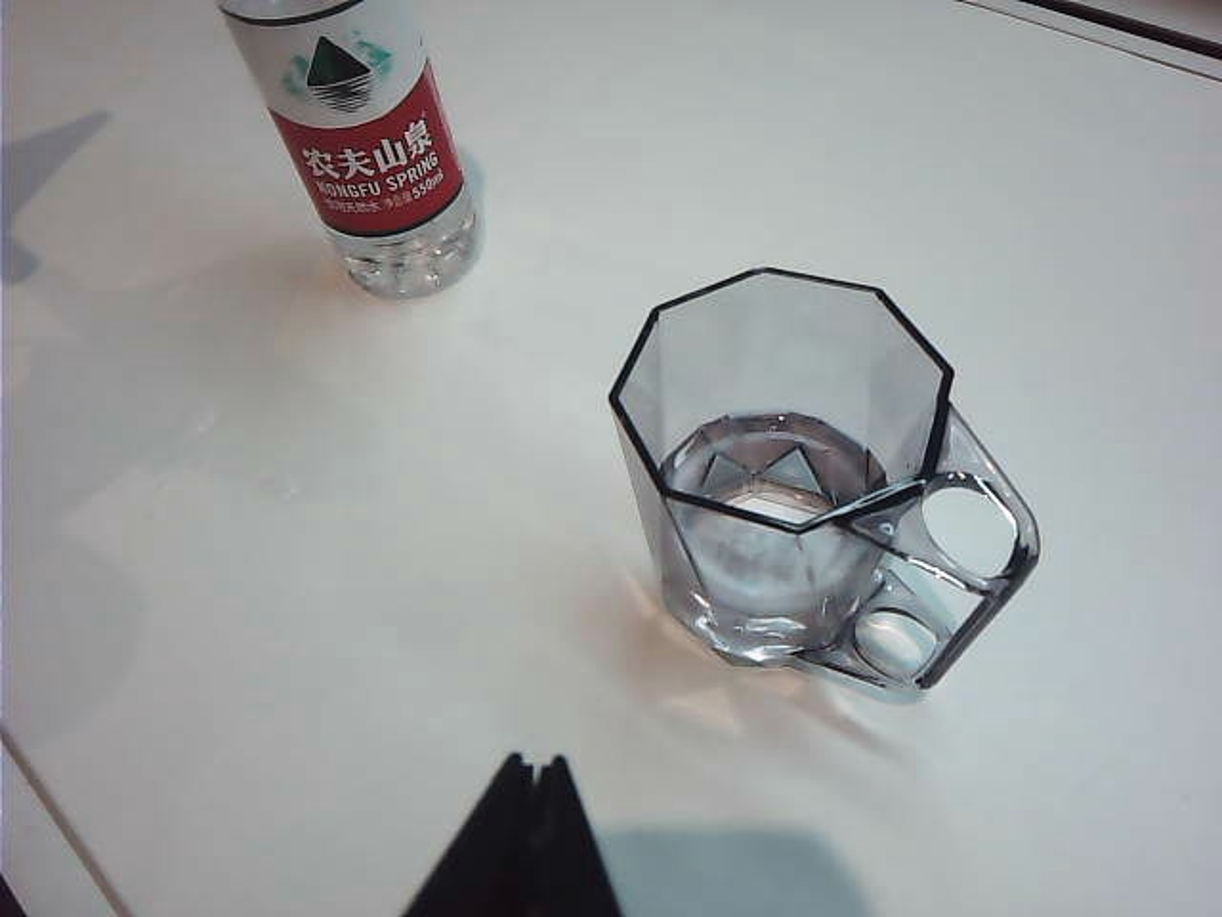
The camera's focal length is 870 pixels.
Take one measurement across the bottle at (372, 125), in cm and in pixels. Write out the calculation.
Actual size ≈ 5.7 cm
Endpoints: (294, 160), (437, 97)
Apparent size = √((437 - 294)² + (160 - 97)²) = 156 px
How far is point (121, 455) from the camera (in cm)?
33.5
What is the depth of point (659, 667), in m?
0.276
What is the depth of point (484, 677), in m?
0.277
